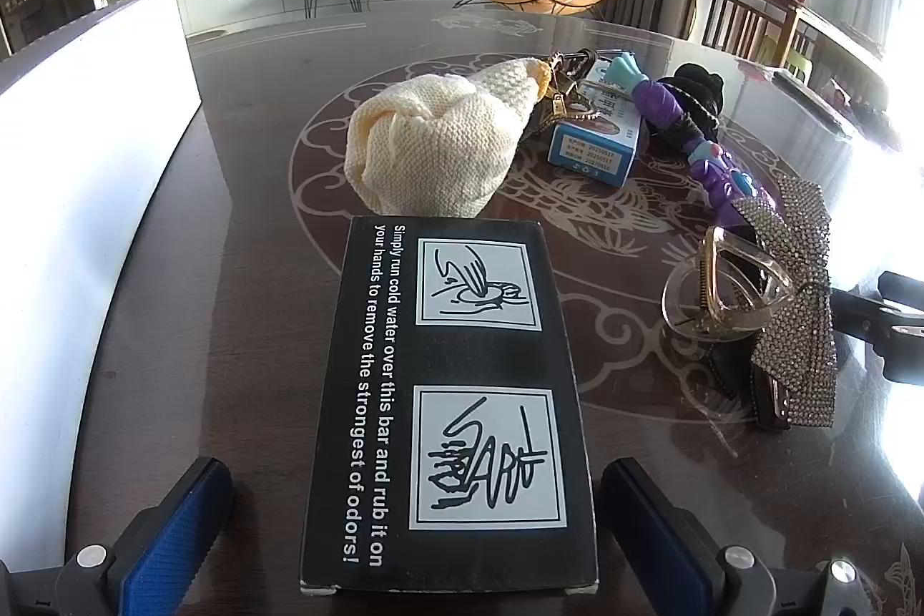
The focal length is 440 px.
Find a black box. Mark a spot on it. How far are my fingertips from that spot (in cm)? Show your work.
Where the fingertips would meet: pixel (412, 449), depth ≈ 13.1 cm
Black box: pixel (448, 405), depth ≈ 10.3 cm
Forward = object depth − fingertip depth = 10.3 − 13.1 = -2.8 cm
Right of the fingertips ≈ 0.9 cm
Down from the fingertips ≈ -1.8 cm
Distance = √(forward² + right² + down²) = √((-2.8)² + 0.9² + (-1.8)²) = 3.4 cm
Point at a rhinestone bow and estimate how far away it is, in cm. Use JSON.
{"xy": [792, 305], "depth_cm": 10.2}
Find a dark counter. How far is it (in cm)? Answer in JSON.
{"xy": [251, 283], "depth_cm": 16.6}
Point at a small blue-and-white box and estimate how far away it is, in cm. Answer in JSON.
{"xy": [595, 143], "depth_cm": 18.9}
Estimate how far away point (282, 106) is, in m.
0.26
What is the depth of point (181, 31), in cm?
22.4
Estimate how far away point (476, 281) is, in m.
0.13
